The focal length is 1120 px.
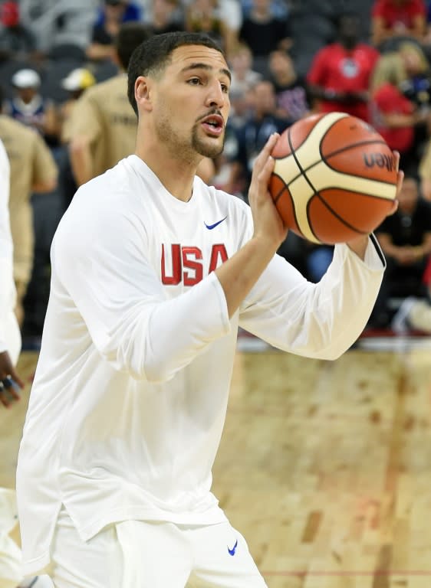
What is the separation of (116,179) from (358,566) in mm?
2496

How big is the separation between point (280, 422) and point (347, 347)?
14.1 ft

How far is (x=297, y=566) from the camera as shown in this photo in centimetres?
466

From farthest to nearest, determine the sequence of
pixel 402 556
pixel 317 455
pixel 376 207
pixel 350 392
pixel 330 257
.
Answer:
pixel 330 257 → pixel 350 392 → pixel 317 455 → pixel 402 556 → pixel 376 207

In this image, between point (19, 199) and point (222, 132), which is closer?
point (222, 132)

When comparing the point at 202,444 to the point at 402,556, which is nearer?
the point at 202,444

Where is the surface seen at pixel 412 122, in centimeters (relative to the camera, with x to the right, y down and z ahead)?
(197, -172, 1122)

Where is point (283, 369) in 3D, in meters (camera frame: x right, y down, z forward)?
(0.54, 0.60, 8.86)

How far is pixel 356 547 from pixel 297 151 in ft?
9.33

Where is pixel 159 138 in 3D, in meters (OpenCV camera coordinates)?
(-0.14, -0.39, 2.84)

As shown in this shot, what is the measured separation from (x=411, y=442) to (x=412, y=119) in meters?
5.33

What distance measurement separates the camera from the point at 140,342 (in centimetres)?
236

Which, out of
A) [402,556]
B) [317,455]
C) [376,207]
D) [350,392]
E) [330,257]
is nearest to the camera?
[376,207]

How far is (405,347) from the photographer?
31.3 feet

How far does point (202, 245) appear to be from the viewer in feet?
9.39

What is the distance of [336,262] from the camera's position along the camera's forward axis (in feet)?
8.98

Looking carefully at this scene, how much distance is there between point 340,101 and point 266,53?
8.94ft

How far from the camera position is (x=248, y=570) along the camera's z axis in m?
2.85

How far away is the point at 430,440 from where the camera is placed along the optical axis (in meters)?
6.70

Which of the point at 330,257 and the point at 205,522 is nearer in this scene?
the point at 205,522

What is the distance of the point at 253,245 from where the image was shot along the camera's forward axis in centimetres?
236

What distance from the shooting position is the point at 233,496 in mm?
5676

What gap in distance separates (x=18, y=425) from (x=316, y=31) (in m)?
8.37
